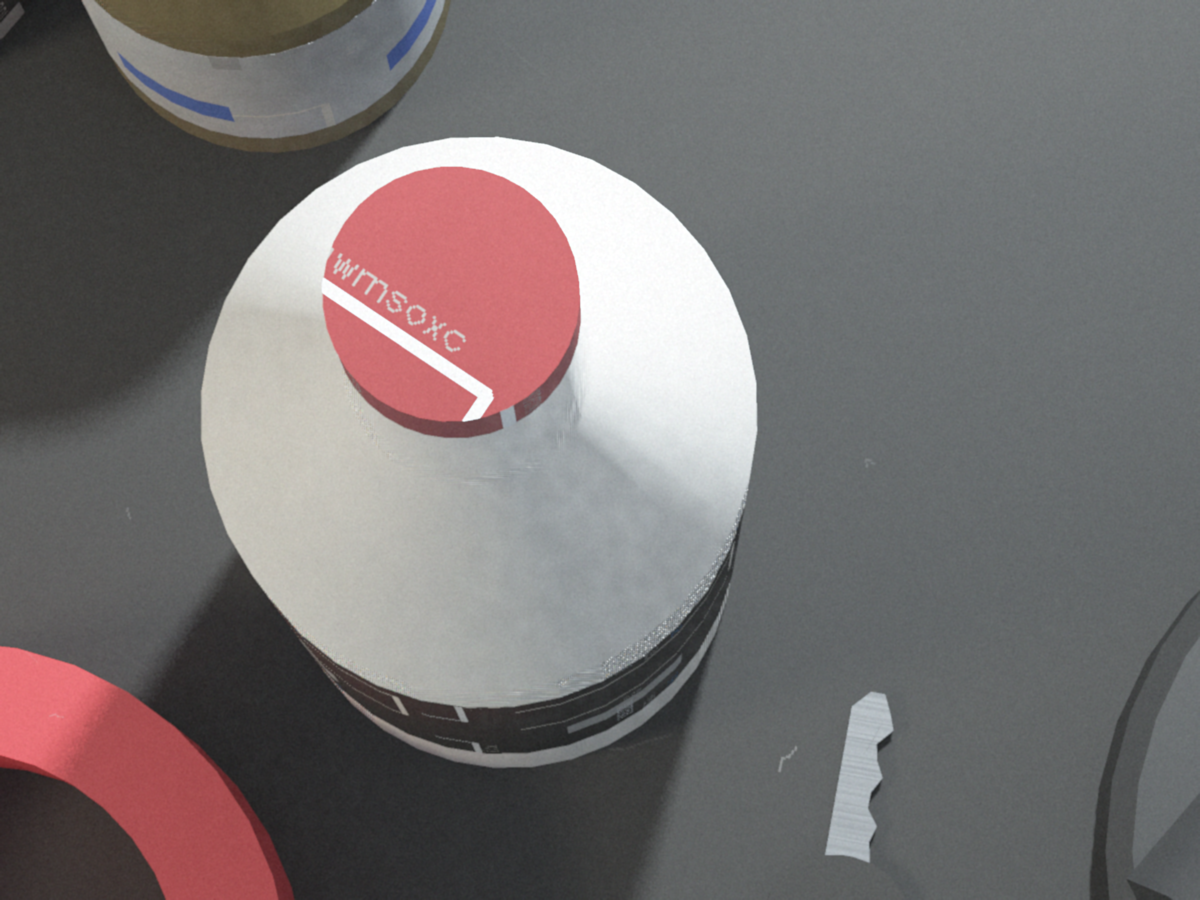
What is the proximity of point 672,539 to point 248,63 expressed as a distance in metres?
0.158

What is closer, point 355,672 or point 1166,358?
point 355,672

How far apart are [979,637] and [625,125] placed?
0.106 m

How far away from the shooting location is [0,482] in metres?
0.951

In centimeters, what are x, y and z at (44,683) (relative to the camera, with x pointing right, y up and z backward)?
(-8.9, -3.7, -89.9)

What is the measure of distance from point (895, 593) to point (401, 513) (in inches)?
9.42

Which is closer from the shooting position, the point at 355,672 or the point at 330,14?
the point at 355,672

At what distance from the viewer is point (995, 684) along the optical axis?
0.946 metres

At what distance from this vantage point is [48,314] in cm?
95.5

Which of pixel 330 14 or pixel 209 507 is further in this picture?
pixel 209 507

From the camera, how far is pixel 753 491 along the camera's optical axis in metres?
0.950

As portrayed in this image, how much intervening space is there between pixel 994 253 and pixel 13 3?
0.562ft

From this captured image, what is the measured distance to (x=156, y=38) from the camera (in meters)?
0.866

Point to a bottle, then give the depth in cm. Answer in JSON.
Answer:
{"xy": [486, 445], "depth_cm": 67.9}

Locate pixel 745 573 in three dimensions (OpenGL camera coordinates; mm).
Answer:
(25, -21, -949)

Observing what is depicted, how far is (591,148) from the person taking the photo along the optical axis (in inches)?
37.68

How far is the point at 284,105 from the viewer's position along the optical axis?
0.914 metres

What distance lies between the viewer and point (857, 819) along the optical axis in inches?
37.04
